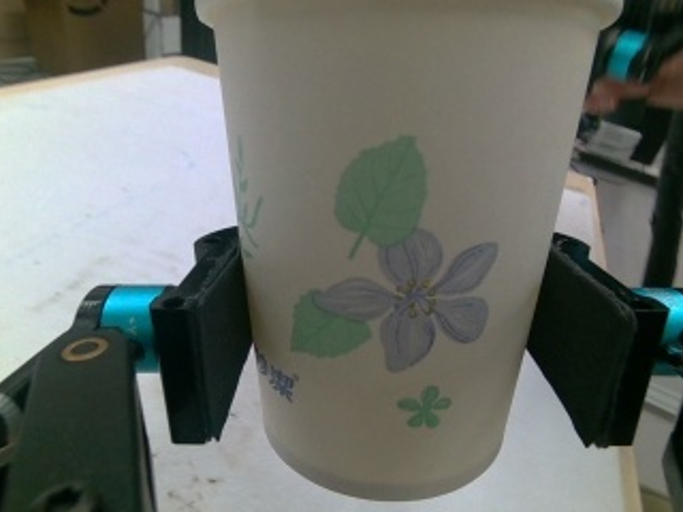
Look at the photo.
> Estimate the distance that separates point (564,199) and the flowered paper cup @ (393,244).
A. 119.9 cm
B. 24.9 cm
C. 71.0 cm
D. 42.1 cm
D
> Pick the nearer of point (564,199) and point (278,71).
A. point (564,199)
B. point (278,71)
B
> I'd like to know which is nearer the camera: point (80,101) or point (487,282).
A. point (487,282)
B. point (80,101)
A
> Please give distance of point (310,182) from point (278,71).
1.6 cm.
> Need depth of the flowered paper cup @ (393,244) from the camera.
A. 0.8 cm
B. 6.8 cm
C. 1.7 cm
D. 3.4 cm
B
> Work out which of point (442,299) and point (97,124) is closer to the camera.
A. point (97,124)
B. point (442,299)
B
